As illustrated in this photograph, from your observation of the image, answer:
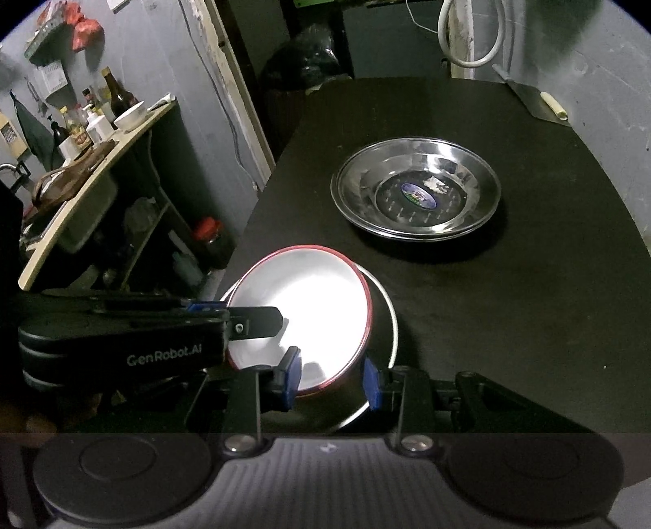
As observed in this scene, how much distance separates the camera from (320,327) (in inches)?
6.36

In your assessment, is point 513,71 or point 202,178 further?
point 202,178

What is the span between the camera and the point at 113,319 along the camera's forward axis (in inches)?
3.34

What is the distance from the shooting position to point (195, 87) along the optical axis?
78.3 centimetres

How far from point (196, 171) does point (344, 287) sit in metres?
1.195

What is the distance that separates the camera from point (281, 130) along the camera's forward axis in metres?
1.785

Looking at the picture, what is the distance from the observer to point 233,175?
111.6cm

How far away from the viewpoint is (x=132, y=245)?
3.141ft

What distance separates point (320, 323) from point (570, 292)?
22.0cm

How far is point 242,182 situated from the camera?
3.756ft

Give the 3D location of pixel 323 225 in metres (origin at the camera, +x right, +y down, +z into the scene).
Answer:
(-0.008, -0.057, 0.301)

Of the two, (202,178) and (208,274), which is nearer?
(202,178)

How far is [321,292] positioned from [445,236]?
0.118m

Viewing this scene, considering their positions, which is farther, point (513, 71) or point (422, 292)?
point (513, 71)

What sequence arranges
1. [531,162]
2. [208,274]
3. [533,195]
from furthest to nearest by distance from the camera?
[208,274] → [531,162] → [533,195]

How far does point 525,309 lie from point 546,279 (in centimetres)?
4.0

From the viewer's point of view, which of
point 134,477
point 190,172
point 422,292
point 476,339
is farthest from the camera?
point 190,172

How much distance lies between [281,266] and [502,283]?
0.595 feet

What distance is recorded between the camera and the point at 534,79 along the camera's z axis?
425mm

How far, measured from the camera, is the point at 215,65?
2.359 ft

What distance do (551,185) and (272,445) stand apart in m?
0.382

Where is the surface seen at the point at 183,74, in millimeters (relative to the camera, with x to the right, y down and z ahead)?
(-490, -689, 734)

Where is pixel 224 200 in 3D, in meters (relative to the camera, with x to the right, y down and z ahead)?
(-0.474, -0.359, 1.246)
